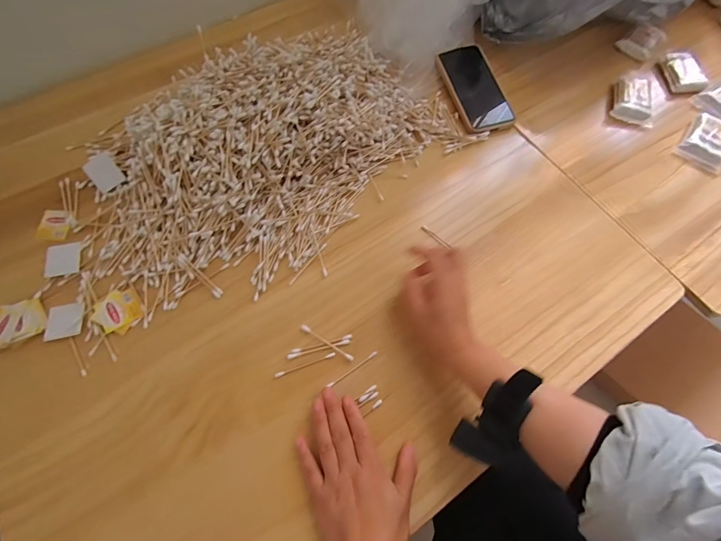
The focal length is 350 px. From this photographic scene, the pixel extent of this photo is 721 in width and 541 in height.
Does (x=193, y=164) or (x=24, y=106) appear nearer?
(x=193, y=164)

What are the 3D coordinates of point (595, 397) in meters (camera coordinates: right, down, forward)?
(0.593, 0.321, 0.882)

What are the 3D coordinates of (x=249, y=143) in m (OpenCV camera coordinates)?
(-0.140, -0.159, 0.439)

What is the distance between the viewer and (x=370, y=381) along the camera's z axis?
0.396 metres

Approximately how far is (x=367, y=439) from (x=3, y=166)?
63.0 cm

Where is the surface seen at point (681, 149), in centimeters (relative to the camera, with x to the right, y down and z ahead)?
(49.3, -18.6, 53.8)

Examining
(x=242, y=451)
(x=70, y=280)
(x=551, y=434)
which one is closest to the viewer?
(x=551, y=434)

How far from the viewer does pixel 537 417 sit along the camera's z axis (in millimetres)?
314

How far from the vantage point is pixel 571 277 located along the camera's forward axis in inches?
18.05

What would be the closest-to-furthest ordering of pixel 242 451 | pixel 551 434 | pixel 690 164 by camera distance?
pixel 551 434, pixel 242 451, pixel 690 164

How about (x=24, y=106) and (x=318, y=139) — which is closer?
(x=318, y=139)

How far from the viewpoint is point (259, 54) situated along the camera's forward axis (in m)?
0.523

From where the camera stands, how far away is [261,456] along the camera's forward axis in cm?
36.6

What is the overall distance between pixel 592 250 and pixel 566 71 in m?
0.366

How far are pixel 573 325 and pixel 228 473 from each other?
0.431 m

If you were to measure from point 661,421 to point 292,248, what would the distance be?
0.387 m

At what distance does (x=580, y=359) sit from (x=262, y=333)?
37.9cm

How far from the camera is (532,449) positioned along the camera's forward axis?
30.8cm

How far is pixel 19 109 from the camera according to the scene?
1.751 ft

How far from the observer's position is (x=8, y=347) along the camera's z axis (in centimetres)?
39.3

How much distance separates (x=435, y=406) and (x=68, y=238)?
510 mm

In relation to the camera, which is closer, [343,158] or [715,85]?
[343,158]

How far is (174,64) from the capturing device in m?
0.622
